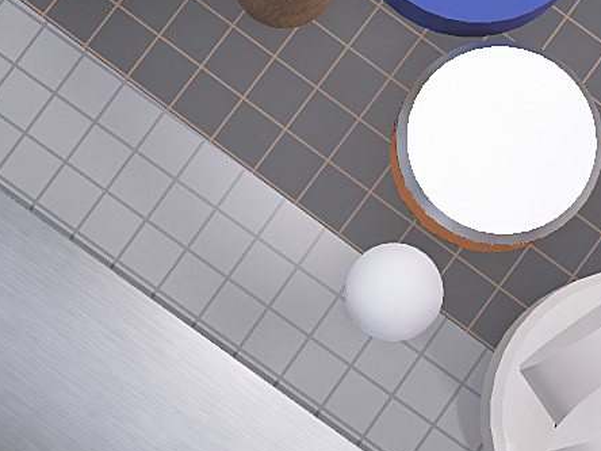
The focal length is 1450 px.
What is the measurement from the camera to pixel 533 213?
0.588m

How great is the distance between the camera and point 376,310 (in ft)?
1.900

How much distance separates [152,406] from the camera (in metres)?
1.279

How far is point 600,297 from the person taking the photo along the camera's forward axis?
23.01 inches

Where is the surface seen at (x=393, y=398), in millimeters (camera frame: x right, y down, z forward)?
(39, 73, 612)

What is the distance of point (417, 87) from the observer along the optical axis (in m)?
0.595

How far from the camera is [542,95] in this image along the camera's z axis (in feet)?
1.949

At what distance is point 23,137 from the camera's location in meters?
0.620

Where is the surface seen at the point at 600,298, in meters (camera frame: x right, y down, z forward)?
(0.120, 0.029, 0.584)

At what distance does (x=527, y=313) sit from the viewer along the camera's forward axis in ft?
1.957
